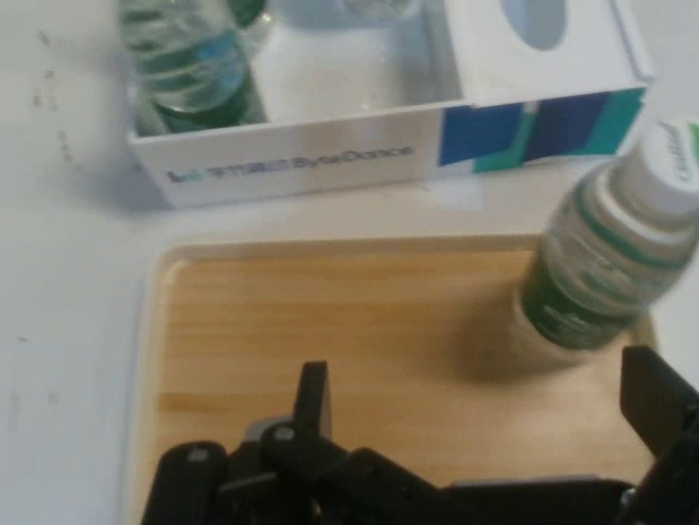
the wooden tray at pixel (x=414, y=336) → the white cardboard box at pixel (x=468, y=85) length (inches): 5.9
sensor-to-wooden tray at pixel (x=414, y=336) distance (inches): 15.7
